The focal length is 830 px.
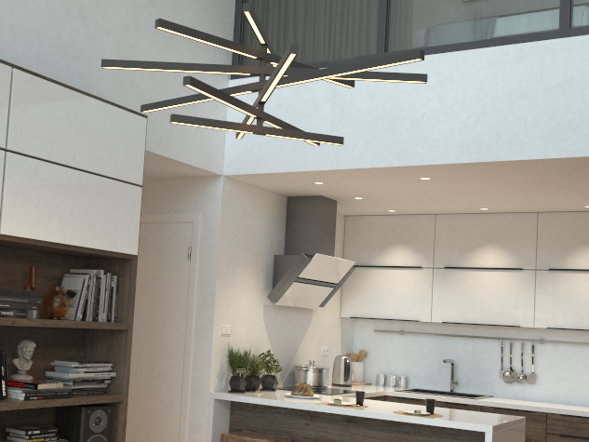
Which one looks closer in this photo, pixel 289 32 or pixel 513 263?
pixel 289 32

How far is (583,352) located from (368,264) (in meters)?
1.94

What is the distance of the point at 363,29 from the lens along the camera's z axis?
18.4ft

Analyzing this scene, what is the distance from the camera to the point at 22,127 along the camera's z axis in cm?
382

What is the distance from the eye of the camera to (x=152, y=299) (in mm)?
6095

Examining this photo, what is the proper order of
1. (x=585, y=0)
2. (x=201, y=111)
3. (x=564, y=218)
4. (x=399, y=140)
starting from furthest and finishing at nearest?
(x=564, y=218) → (x=201, y=111) → (x=399, y=140) → (x=585, y=0)

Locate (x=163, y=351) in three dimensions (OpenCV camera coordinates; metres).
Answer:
(-0.97, 0.96, 5.98)

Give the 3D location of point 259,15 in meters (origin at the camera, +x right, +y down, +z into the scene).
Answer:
(-0.26, -1.48, 6.03)

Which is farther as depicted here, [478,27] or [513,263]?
[513,263]

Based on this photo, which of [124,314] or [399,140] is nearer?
[124,314]

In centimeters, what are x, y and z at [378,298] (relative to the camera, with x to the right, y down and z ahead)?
(75, 70, 749)

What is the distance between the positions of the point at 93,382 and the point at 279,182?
7.67ft

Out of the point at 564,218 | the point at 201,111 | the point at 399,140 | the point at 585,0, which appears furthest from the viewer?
the point at 564,218

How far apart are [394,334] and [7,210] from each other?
4.69 m

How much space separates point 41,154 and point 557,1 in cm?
312

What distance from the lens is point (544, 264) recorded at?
6.84 metres

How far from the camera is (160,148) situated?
17.4ft

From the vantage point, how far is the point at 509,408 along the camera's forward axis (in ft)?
21.5

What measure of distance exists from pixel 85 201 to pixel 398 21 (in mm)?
2490

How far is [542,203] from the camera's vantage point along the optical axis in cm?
647

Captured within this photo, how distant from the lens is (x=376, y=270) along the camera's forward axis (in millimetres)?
7529

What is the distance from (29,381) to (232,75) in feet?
9.42

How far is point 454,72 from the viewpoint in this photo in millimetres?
5218
